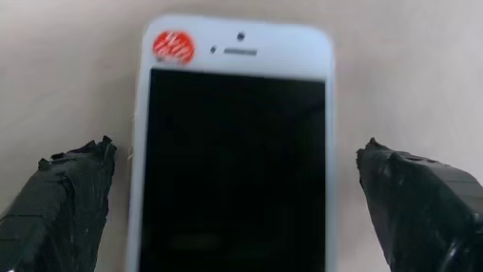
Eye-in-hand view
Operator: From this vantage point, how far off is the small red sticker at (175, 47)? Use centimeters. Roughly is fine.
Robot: 10 cm
